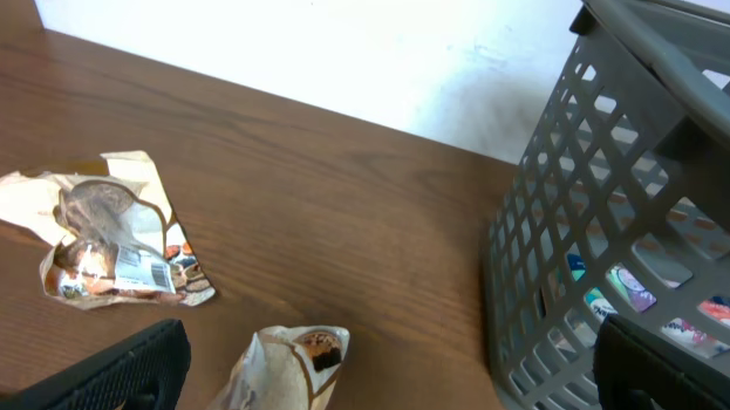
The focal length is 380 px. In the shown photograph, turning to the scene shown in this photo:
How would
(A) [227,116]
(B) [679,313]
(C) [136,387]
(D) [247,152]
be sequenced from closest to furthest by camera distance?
(C) [136,387], (B) [679,313], (D) [247,152], (A) [227,116]

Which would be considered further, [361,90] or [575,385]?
[361,90]

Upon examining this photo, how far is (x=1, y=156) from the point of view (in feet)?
1.297

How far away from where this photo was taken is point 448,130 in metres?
0.605

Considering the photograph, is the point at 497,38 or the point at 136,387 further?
the point at 497,38

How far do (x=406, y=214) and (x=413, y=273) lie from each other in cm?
8.8

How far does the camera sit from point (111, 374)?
6.8cm

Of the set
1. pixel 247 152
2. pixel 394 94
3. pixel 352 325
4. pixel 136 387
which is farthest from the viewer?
pixel 394 94

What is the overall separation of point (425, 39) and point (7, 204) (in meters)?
0.492

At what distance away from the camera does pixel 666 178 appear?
174mm

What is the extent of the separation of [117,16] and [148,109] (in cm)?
18.5

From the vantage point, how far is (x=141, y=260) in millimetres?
316

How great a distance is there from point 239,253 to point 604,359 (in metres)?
0.343

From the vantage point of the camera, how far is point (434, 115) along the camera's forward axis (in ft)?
1.939

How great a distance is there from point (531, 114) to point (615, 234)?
16.51 inches

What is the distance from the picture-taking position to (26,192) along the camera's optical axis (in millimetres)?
321

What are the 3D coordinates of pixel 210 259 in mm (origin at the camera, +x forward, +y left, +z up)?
(364, 148, -52)

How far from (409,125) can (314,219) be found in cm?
26.0

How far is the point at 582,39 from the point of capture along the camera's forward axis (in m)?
0.280

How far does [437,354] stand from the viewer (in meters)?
0.348

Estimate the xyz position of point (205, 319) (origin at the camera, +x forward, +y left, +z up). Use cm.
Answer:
(32.2, 13.5, -9.7)

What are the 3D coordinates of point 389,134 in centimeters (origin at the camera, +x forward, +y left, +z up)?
(59.8, -3.8, 11.1)
